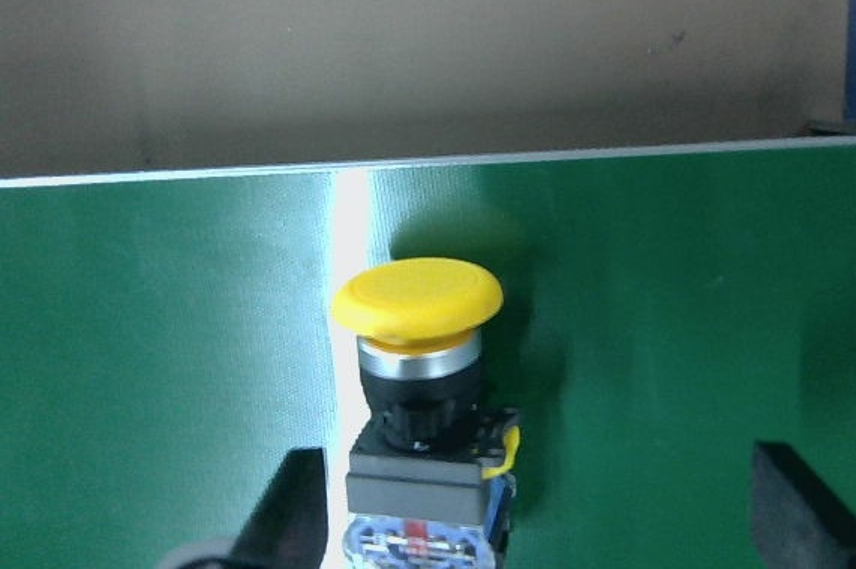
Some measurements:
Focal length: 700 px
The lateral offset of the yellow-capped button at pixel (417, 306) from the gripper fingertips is 2.6 cm left.
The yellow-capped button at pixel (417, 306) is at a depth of 15.6 cm.
